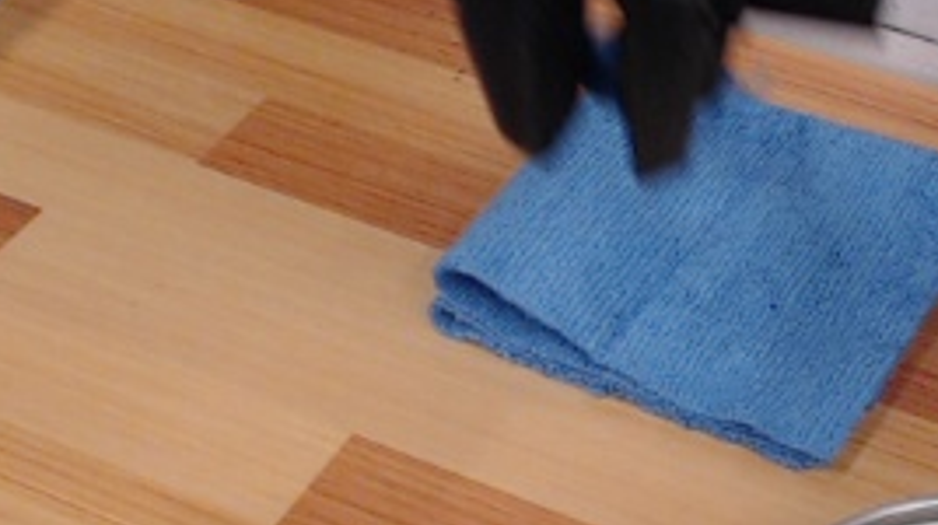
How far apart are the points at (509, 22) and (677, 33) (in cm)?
3.2
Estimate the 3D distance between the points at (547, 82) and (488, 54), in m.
0.015
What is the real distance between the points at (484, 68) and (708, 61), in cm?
4.4
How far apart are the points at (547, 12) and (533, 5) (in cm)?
0.9
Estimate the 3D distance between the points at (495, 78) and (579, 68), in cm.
2.8
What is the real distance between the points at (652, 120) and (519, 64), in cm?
2.6
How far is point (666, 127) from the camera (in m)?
0.387
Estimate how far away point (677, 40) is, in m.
0.369
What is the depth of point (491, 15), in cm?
37.8
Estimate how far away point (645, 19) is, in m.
0.368
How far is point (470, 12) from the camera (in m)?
0.379
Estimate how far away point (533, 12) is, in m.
0.380
